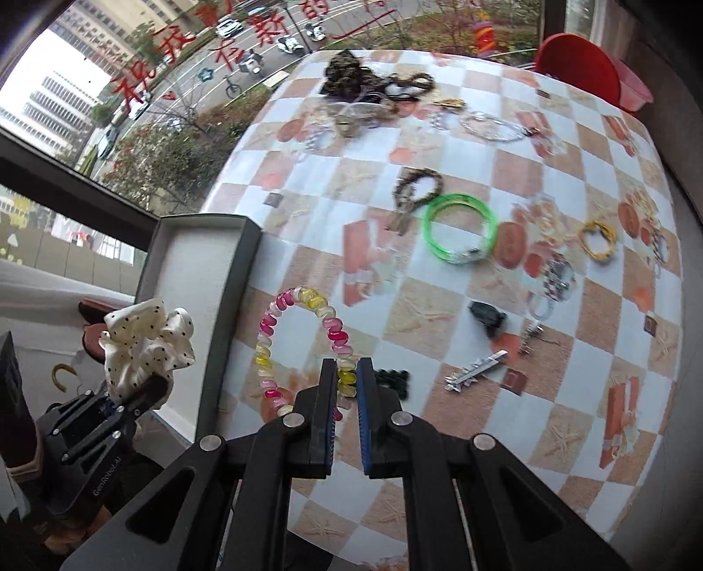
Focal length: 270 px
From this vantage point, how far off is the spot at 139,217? 611 mm
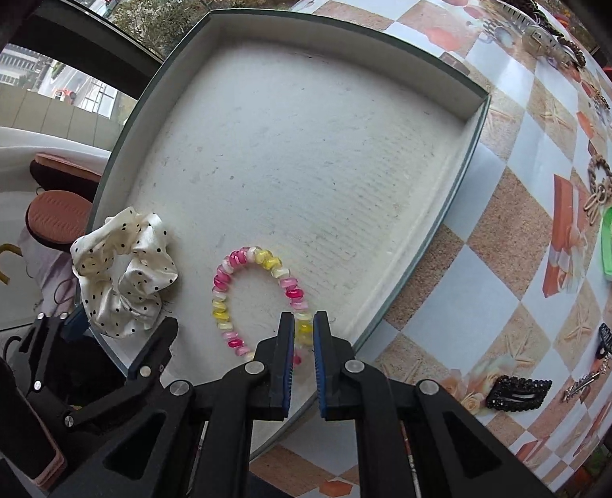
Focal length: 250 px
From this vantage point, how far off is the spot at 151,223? 141 mm
